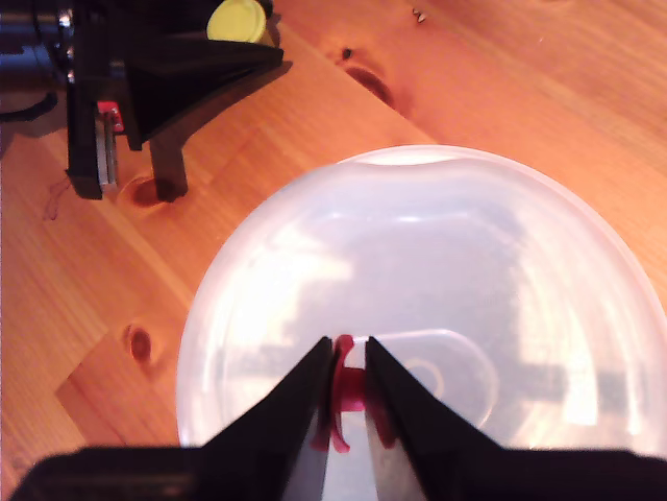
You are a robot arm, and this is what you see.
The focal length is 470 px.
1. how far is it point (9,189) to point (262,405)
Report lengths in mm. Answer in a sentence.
Point (9,189) and point (262,405) sit about 288 mm from each other.
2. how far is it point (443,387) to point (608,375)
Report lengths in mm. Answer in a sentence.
Point (443,387) and point (608,375) sit about 60 mm from each other.
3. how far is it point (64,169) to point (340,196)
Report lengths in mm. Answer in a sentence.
Point (64,169) and point (340,196) sit about 185 mm from each other.
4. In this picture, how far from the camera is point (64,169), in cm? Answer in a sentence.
Along the camera's viewing axis, point (64,169) is 28.8 cm out.
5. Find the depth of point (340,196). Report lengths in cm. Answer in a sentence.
From where the picture was taken, point (340,196) is about 21.1 cm away.
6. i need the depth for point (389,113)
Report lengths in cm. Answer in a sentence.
Along the camera's viewing axis, point (389,113) is 23.9 cm out.
